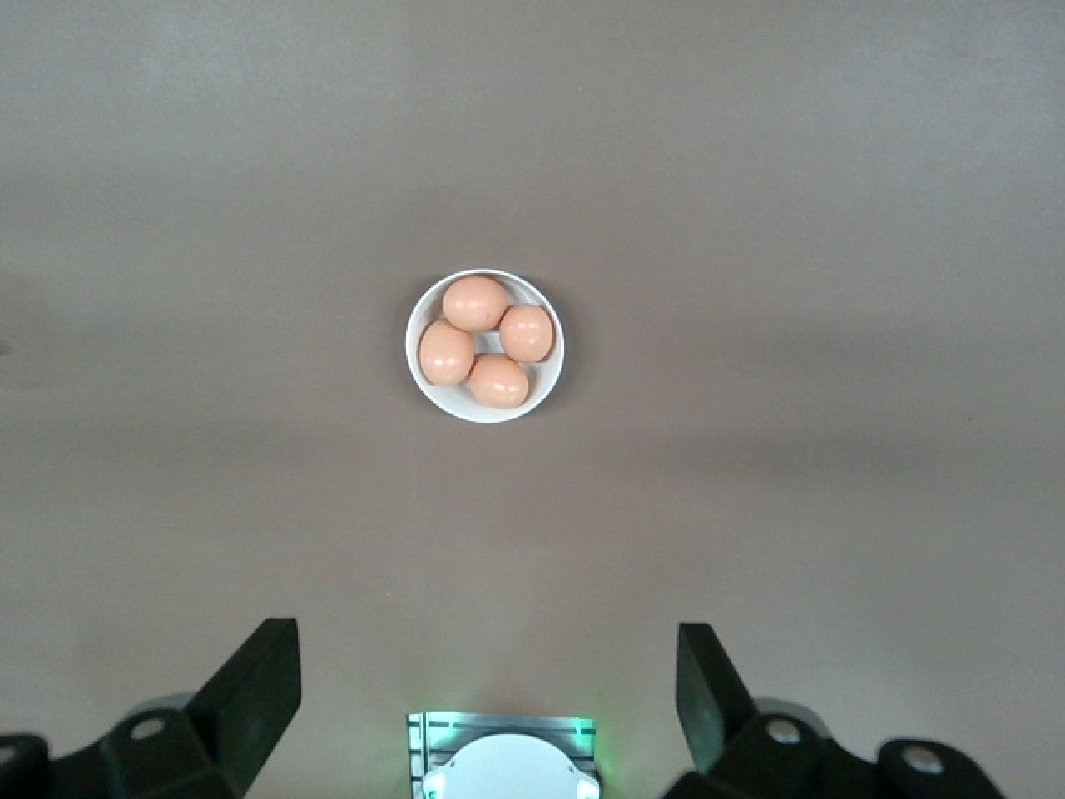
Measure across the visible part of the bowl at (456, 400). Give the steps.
Real size ≈ 12.0 cm
Opposite edges: (406, 345), (563, 345)
Apparent size = 563 − 406 = 157 px
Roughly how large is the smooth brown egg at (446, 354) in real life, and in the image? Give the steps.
Real size ≈ 4.8 cm
Opposite edges: (446, 322), (446, 385)
Apparent size = 385 − 322 = 63 px
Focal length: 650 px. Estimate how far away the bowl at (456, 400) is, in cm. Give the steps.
Distance = focal length × real size / apparent size = 650 × 12.0 / 157 = 49.7 cm
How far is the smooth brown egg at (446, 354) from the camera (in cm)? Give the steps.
Distance = focal length × real size / apparent size = 650 × 4.8 / 63 = 49.5 cm
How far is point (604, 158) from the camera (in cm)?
48.4
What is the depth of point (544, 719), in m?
0.665
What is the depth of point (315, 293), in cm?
52.2
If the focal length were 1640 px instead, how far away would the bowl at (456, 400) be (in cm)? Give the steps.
Distance = focal length × real size / apparent size = 1640 × 12.0 / 157 = 125.4 cm
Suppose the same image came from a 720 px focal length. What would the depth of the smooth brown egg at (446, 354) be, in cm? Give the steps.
Distance = focal length × real size / apparent size = 720 × 4.8 / 63 = 54.9 cm
